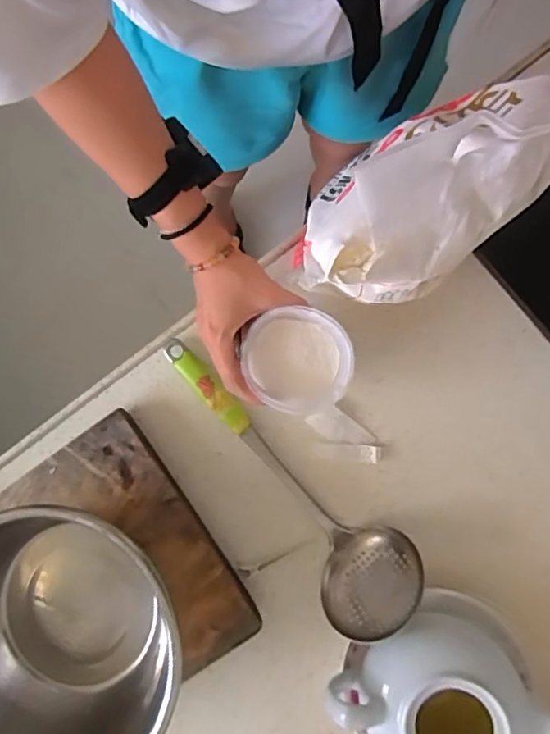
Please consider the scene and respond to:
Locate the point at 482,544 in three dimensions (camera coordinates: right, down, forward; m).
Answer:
(0.206, 0.172, 0.628)

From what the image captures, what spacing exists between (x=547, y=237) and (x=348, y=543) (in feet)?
1.251

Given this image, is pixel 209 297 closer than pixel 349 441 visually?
Yes

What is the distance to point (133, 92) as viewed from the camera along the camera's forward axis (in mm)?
392

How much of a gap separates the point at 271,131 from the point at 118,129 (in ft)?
0.969

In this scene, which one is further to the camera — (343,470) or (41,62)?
(343,470)

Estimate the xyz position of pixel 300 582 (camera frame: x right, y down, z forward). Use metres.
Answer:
(0.021, 0.214, 0.619)

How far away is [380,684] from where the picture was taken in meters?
0.557

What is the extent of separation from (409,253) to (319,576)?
38.6 cm

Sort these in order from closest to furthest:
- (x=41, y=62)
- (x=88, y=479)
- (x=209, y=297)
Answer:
(x=41, y=62) → (x=209, y=297) → (x=88, y=479)

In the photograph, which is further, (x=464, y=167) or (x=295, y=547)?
(x=295, y=547)

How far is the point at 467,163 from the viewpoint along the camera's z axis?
0.334 meters

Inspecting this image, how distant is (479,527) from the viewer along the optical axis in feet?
2.063

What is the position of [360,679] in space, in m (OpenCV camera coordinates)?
(0.073, 0.281, 0.576)

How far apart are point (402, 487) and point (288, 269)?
0.258 meters

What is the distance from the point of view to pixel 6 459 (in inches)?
23.75

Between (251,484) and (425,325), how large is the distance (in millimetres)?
251

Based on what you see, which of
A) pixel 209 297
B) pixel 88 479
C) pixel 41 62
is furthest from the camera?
pixel 88 479

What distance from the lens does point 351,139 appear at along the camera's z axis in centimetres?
66.4

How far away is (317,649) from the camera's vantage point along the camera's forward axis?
0.617 m

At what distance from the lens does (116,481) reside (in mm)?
574

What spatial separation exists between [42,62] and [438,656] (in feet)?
1.890

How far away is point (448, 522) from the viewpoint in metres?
0.627
